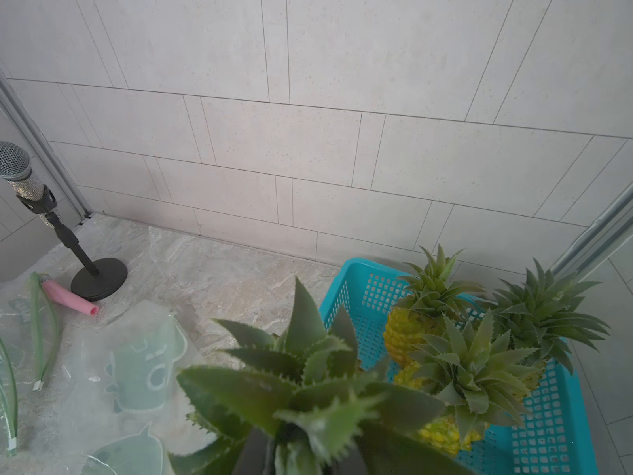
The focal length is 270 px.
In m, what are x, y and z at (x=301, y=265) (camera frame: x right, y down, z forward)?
(-0.039, 0.067, 0.647)

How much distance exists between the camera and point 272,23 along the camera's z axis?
1.305ft

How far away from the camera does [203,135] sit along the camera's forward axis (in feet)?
1.77

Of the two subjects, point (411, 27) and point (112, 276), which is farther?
point (112, 276)

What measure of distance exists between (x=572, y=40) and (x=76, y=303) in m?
0.90

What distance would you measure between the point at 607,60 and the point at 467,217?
238mm

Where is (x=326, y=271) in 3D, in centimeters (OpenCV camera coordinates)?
(2.3, 7.8, 63.6)

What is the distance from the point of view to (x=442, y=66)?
389 millimetres

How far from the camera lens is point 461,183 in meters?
0.48

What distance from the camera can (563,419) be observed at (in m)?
0.36

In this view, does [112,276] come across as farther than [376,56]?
Yes

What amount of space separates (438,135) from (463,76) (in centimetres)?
7.7

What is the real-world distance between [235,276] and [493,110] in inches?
21.75

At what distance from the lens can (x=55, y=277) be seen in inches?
23.59

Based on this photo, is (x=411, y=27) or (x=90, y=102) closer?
(x=411, y=27)

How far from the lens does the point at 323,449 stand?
0.193 ft

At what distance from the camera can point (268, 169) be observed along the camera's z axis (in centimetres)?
54.8

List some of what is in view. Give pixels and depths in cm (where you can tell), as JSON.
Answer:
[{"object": "basket", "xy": [356, 279], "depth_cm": 53.5}, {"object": "yellow pineapple", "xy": [298, 382]}]
